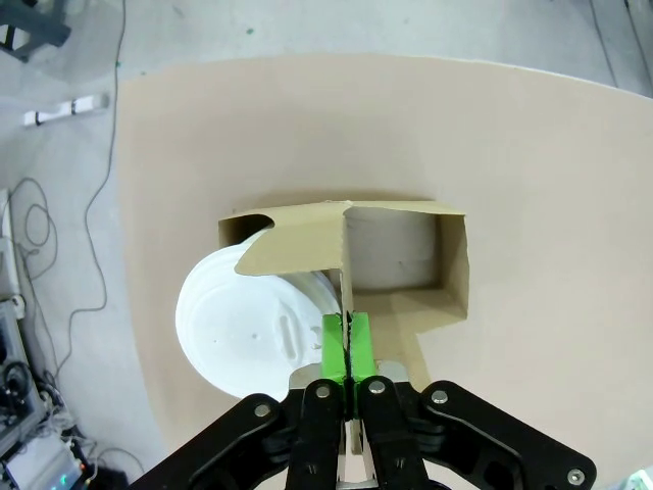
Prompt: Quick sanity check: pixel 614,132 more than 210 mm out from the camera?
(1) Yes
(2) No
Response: 1

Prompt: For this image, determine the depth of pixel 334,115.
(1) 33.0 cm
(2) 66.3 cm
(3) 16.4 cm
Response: 1

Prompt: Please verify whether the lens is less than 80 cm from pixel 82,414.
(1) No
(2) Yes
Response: 1

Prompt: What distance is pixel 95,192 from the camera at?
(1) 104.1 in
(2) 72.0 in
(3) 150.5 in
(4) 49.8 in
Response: 4

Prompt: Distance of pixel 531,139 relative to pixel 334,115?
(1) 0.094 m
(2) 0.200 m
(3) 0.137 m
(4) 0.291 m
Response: 2

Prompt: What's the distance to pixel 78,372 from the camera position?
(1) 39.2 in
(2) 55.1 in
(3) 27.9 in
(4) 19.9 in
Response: 2

